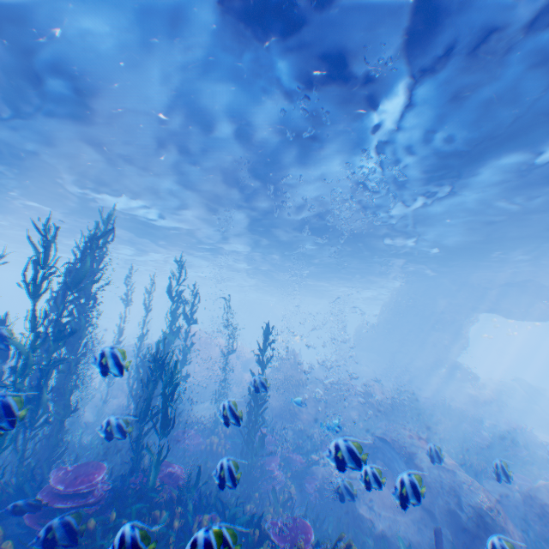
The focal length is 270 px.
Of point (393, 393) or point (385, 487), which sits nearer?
point (385, 487)

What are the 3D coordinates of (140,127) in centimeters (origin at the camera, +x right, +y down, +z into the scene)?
(-506, -554, 1034)

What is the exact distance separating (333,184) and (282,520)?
12068 mm

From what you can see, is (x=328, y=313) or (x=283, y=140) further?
(x=328, y=313)

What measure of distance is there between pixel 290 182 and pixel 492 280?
20.6 m

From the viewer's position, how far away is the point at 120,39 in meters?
7.14

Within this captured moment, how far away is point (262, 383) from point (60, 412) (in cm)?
590

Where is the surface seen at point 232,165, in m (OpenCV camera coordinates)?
(-1.87, -4.82, 12.09)

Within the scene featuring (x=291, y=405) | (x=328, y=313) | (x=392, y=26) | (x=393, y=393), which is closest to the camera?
(x=392, y=26)

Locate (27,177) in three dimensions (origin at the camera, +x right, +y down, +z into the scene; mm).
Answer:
(-13869, -5408, 15383)

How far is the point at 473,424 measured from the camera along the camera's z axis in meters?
17.5

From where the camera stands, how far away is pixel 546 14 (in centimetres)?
568

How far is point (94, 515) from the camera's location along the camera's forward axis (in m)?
6.02

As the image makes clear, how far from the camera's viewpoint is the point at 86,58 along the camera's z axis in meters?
7.80

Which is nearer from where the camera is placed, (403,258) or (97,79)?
(97,79)

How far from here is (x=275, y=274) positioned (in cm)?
3288

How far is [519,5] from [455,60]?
130 centimetres

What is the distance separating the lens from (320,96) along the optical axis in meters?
8.19

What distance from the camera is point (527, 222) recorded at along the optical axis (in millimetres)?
14266

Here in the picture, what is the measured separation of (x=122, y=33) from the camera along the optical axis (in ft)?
23.0

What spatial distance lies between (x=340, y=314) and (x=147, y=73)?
70154 millimetres

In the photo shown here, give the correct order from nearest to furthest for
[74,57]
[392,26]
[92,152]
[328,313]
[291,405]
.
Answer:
[392,26], [74,57], [92,152], [291,405], [328,313]

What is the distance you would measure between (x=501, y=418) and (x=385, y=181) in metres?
26.9
